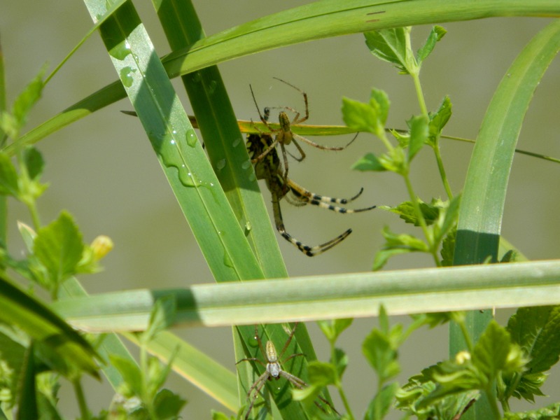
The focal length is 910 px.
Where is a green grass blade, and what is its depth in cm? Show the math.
Position in the image: (195, 367)
Edges: (127, 334), (237, 398)
Size in the image = √((237 - 127)² + (398 - 334)²) = 127 px
True size ≈ 2.2 cm
Distance = focal length × true size / size in the image = 910 × 2.2 / 127 = 15.8 cm
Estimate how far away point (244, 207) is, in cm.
15.7
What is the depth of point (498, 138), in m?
0.141
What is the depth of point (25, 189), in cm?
9.8
